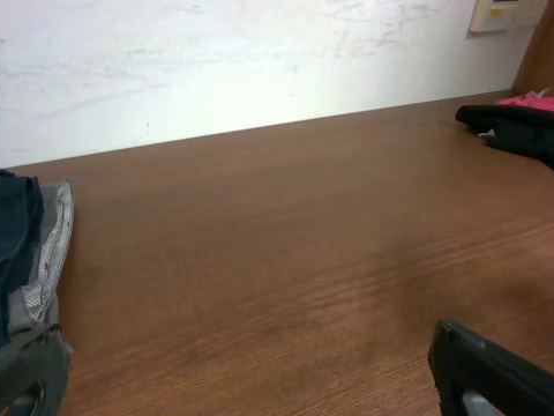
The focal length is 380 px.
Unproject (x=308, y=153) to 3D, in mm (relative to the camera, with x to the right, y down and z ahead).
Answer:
(50, -88, 605)

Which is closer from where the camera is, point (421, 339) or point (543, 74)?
point (421, 339)

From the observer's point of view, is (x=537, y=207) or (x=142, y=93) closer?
(x=537, y=207)

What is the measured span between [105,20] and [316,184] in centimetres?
36.6

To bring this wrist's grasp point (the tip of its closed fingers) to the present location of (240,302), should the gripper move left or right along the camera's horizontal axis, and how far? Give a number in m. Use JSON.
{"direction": "left", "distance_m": 0.025}

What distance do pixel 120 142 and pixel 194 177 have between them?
158 mm

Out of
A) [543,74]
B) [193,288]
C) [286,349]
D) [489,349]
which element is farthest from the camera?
[543,74]

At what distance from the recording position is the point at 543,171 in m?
0.581

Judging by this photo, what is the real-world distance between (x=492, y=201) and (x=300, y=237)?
0.270 metres

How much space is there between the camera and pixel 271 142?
0.630 m

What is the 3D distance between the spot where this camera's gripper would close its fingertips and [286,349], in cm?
21.5

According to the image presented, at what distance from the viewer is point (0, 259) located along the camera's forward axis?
0.263m

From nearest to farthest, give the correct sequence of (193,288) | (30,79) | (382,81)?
(193,288), (30,79), (382,81)

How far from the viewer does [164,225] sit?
421 mm

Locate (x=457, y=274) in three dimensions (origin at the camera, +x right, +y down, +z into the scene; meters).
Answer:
(0.177, 0.066, 0.381)

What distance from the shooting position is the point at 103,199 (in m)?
0.461

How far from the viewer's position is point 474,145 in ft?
2.159

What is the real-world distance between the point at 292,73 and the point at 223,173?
0.838ft

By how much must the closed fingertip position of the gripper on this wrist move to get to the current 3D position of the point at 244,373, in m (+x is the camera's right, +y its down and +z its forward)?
(-0.017, 0.089, 0.180)

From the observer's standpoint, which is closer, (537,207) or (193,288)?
(193,288)

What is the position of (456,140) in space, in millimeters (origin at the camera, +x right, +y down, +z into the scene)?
(313, -118, 675)

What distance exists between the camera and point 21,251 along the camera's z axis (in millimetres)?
299

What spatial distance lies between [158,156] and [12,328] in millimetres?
362

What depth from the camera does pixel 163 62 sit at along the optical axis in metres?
0.557

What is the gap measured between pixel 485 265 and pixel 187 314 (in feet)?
0.987

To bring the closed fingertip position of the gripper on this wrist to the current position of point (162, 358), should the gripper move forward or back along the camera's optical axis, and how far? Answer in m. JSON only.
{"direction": "forward", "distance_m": 0.185}

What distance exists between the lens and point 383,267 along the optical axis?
0.383 metres
